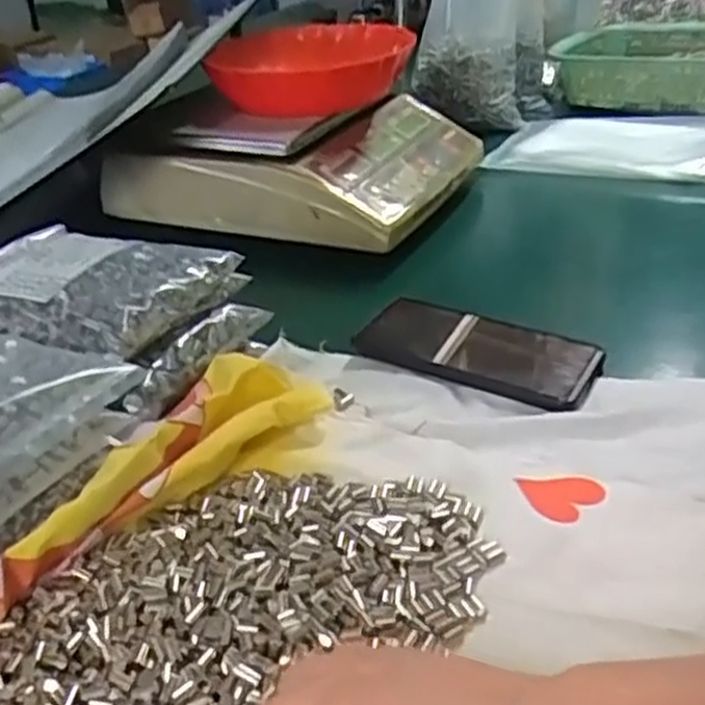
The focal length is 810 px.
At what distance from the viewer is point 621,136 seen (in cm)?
91.9

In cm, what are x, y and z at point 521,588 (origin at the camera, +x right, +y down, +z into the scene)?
(8.1, 11.3, 39.3)

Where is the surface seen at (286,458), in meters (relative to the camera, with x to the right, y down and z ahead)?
(-0.040, 0.063, 0.489)

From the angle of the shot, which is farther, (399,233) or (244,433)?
(399,233)

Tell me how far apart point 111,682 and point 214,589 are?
64mm

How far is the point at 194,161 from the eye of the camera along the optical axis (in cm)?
75.7

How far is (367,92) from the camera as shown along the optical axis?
779 mm

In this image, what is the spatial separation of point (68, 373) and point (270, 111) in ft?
1.52

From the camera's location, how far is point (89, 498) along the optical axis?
1.347 ft

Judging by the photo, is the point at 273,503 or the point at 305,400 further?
the point at 305,400

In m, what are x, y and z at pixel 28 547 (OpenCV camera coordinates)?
(-0.156, 0.094, 0.390)

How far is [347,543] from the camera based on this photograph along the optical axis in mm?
416

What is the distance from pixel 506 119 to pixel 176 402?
2.304 feet

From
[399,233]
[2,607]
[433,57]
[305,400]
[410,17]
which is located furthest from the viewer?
[410,17]

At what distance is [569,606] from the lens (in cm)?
38.0

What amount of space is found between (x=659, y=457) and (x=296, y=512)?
21.0 cm

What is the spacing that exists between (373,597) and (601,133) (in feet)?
2.37

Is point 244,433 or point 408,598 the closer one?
point 408,598

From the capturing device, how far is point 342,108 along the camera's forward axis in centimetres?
80.7

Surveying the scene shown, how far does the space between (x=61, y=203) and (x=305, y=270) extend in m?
0.39

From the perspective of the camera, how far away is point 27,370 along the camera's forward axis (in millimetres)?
417

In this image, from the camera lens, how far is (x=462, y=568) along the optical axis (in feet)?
1.34

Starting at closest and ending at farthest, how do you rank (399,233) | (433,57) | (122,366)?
(122,366)
(399,233)
(433,57)
